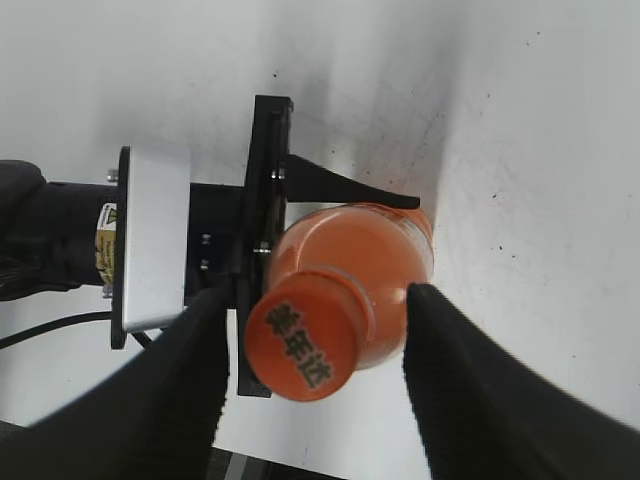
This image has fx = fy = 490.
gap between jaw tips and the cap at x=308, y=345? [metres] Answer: 0.007
